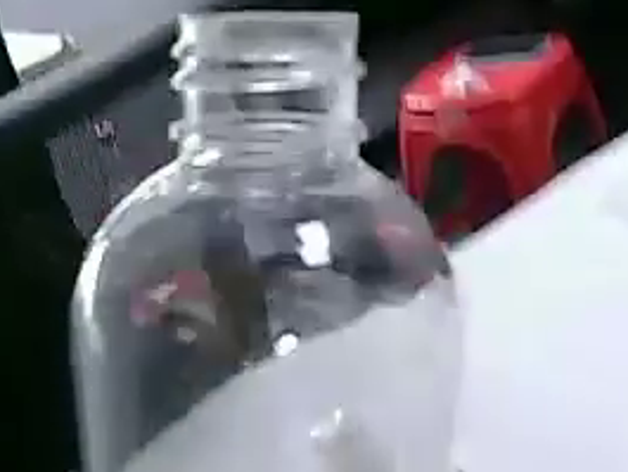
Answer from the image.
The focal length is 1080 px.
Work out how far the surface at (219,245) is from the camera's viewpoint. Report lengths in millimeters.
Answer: Estimated at 105 mm.
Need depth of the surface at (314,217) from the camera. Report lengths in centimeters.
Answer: Depth: 10.6 cm.
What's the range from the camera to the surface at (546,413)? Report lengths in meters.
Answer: Estimated at 0.439 m.
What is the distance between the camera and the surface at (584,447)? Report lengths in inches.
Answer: Depth: 16.6 in.
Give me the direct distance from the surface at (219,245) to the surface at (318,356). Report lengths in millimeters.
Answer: 15 mm or so.
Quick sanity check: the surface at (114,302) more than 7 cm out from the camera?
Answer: Yep.
